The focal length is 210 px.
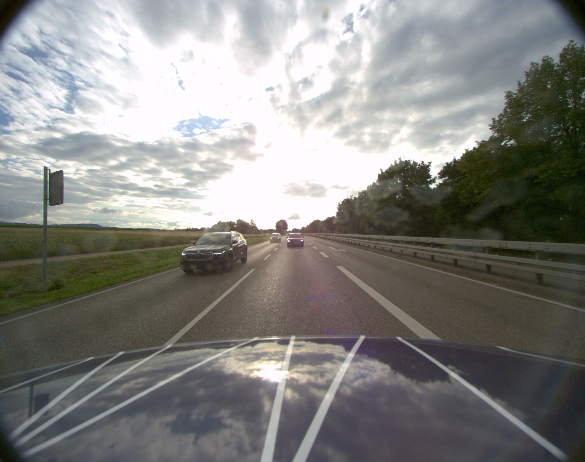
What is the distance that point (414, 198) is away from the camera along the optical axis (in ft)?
101

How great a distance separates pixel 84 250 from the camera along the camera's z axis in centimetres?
1395

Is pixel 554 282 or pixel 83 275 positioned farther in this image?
pixel 83 275

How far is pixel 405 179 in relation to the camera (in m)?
32.2

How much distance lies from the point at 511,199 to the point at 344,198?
2116 inches

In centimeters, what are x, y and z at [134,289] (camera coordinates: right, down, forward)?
(-508, 178, 655)

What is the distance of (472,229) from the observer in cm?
2181

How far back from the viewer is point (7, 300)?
5783 millimetres

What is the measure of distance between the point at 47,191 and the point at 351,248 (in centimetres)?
1841

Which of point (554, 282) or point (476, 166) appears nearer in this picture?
point (554, 282)

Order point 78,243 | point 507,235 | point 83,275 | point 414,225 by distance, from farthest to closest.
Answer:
point 414,225 → point 507,235 → point 78,243 → point 83,275

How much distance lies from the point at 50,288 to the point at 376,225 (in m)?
51.2

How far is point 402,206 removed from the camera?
3170 cm

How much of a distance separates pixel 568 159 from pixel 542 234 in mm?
5755

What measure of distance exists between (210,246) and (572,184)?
65.8 ft

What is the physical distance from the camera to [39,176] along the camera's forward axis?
607cm

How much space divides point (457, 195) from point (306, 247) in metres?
16.0

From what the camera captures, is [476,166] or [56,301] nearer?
[56,301]

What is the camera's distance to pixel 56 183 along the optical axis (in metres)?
6.15

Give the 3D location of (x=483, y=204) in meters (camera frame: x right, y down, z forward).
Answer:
(18.28, -2.80, 19.74)

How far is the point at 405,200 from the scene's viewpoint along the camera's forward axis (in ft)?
101

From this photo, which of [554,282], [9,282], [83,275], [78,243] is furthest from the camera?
[78,243]

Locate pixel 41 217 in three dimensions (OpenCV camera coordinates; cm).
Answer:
(-757, -49, 616)
